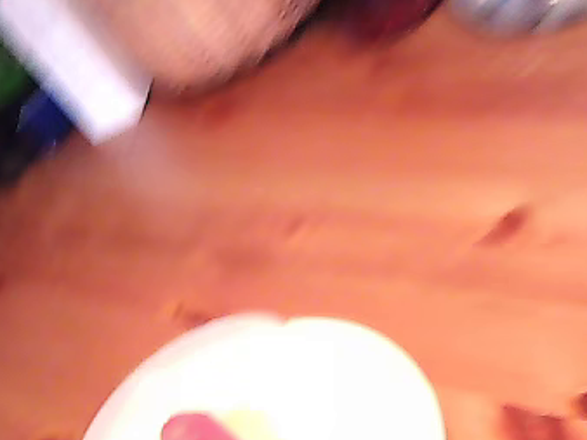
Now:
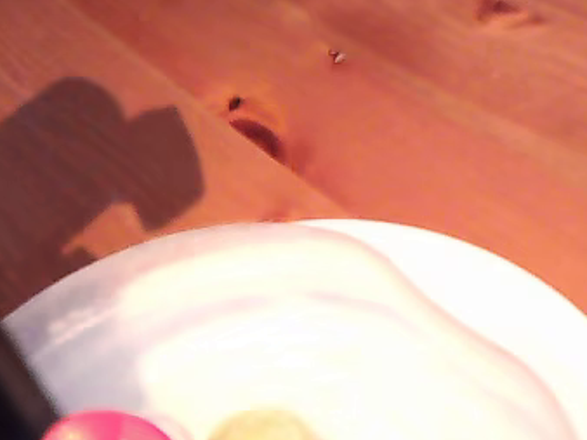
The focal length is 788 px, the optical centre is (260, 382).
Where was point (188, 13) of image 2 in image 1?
[136, 278]
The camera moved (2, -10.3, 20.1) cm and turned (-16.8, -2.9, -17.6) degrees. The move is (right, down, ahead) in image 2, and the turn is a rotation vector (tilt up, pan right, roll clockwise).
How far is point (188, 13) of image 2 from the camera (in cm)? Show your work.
Match in image 1: (136, 278)
Lens distortion: small
With the camera's turn undone = (136, 278) rotated by (16.8, 2.9, 17.6) degrees = (245, 0)
Parallax in x = 245 - 188 = 57 px
Pixels from centre = 245 - 260 = -15 px
Depth = (focal length * move right - pixels from centre * move ahead) / parallax = (788 * 2 - (-15) * 20.1) / 57 = (1576 - (-301.5)) / 57 = 1877.5 / 57 = 32.9 cm
